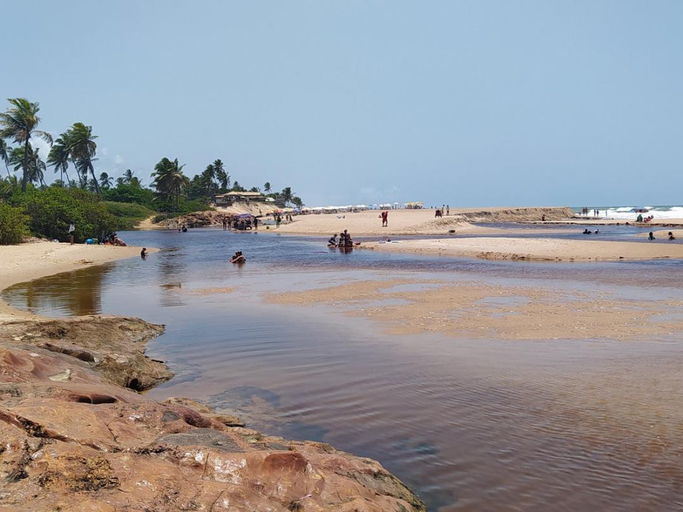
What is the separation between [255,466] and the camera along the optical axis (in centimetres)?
418

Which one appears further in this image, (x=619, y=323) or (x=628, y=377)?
(x=619, y=323)

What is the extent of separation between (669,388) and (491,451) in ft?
11.5

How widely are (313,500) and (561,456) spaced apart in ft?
10.5

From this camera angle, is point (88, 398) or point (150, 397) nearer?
point (88, 398)

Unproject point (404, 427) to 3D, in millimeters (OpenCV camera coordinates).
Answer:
(768, 2095, 6812)

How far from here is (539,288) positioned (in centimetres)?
1868

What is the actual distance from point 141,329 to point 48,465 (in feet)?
29.5

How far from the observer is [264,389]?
8.35 m

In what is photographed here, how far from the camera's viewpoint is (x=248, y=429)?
247 inches

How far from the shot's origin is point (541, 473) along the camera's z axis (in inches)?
219

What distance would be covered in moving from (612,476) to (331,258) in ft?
93.4

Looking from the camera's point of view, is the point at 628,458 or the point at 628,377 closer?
the point at 628,458

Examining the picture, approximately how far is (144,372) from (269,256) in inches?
1097

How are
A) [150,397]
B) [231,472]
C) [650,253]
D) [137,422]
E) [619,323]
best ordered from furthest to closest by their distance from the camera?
[650,253]
[619,323]
[150,397]
[137,422]
[231,472]

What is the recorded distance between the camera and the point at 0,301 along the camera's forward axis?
1570 cm

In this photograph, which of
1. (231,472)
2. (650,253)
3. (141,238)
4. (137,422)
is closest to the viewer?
(231,472)

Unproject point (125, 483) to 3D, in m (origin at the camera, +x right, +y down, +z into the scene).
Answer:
(-1.42, 1.49, 3.73)

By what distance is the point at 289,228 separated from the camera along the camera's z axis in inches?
2896

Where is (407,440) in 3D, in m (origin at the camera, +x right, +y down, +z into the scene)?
(0.76, 2.13, 6.43)

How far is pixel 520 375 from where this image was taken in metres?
8.74

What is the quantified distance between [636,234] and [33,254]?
160 feet

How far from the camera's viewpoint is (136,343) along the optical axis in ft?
37.2
